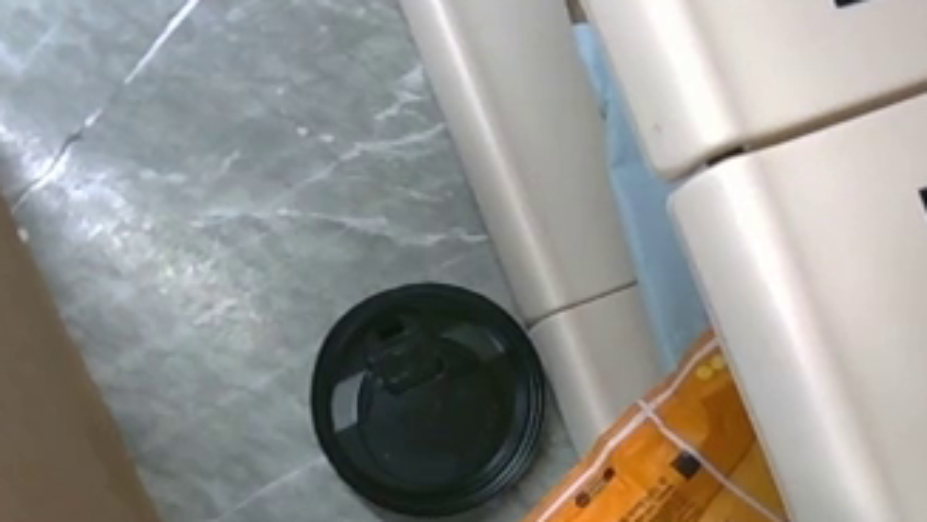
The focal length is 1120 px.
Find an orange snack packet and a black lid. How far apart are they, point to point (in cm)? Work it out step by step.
Orange snack packet: pixel (678, 466), depth ≈ 41.2 cm
Black lid: pixel (426, 387), depth ≈ 44.6 cm
Gap across the image ≈ 10.1 cm
Depth gap = 44.6 − 41.2 = 3.4 cm
Distance = √(gap across the image² + depth gap²) = √(10.1² + 3.4²) = 10.7 cm
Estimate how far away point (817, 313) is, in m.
0.257
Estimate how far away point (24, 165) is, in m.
0.451
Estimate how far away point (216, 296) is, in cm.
45.9
